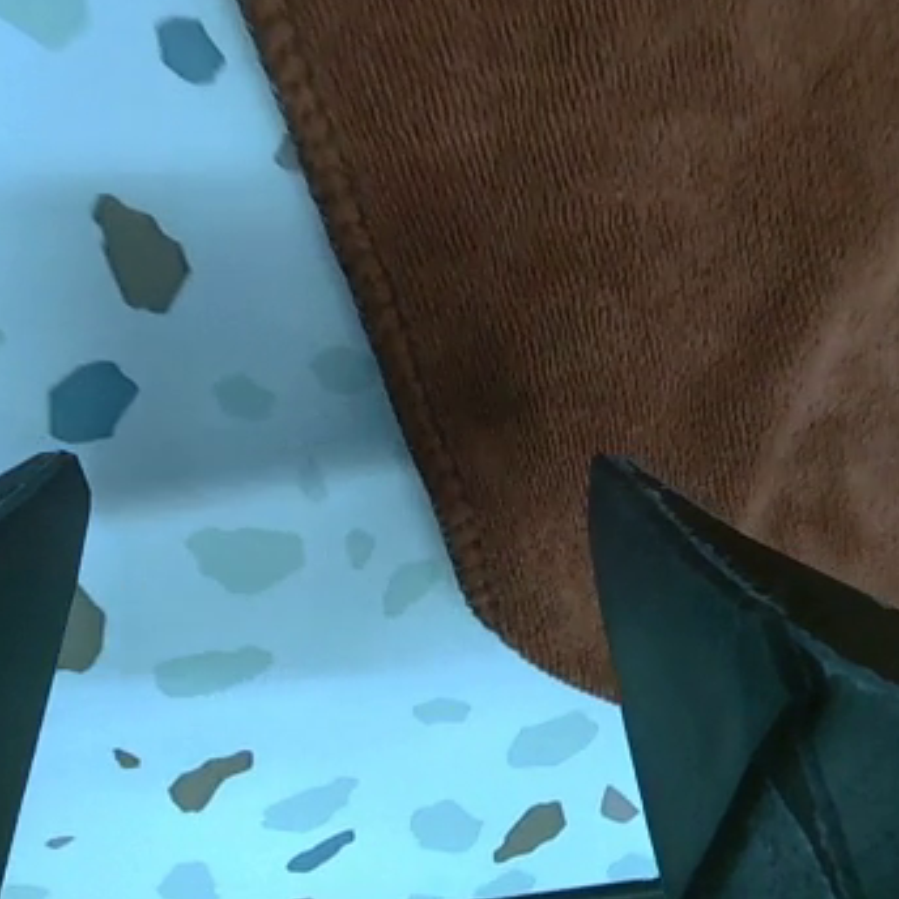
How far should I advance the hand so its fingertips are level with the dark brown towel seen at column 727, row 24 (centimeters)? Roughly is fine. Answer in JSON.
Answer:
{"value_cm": 4}
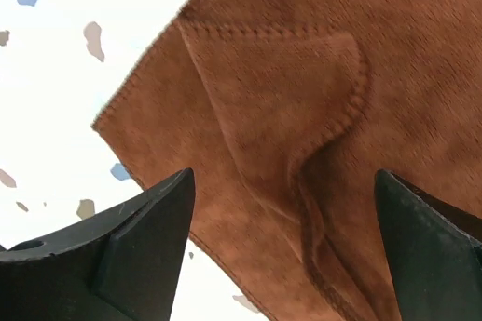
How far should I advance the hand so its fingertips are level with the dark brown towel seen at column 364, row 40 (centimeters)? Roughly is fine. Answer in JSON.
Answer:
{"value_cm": 4}
